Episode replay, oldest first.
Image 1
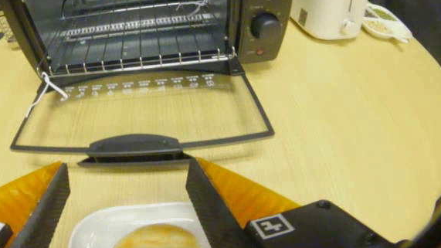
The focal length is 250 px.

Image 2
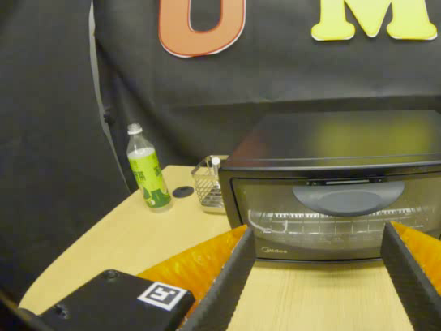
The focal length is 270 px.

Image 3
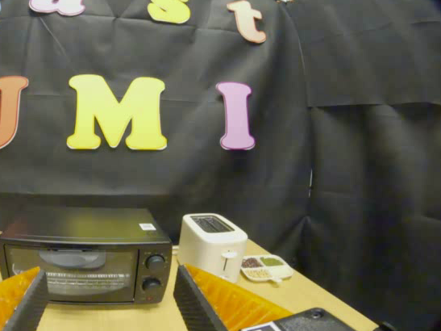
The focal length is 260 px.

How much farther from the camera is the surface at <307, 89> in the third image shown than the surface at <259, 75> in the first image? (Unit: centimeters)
96.0
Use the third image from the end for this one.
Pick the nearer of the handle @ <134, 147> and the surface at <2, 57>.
handle @ <134, 147>
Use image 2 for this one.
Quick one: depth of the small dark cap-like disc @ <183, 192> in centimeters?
63.6
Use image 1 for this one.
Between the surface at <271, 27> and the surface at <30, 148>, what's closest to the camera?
surface at <30, 148>
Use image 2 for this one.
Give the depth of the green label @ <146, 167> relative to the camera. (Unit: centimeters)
53.3
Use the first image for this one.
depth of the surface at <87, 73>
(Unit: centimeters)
27.3
